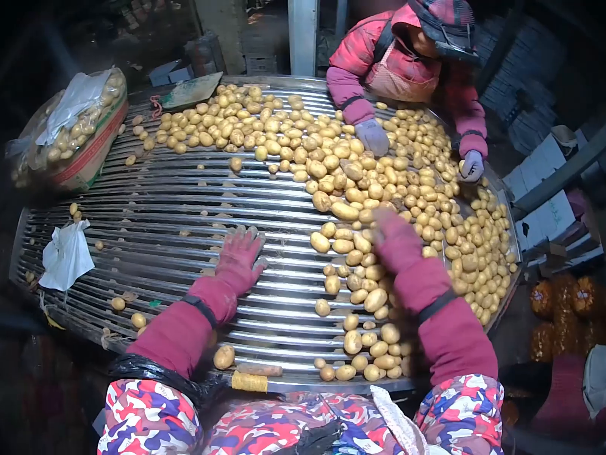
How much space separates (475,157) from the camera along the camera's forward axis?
517 millimetres

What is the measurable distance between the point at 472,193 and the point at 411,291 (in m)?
0.56

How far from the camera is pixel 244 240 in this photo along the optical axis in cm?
52.8

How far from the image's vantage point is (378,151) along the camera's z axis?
65.0 cm

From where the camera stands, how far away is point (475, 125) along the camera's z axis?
55.3 centimetres

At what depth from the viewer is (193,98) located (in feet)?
2.44

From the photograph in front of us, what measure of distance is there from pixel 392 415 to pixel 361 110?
73.2 cm

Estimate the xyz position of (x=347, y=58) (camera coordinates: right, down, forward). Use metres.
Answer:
(0.131, -0.529, 0.577)

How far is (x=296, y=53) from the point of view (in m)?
0.74

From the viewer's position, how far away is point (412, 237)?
0.41 metres

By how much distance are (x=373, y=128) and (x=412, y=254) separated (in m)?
0.43

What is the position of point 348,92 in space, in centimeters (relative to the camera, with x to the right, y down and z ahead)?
(13.9, -43.7, 64.8)

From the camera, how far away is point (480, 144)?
0.52m

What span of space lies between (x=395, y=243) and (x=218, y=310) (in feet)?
1.15

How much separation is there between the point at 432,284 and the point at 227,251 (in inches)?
16.72

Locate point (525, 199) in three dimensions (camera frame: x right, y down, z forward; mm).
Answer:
(1118, -186, 771)

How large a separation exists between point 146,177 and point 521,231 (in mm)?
2014

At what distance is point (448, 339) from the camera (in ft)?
0.89
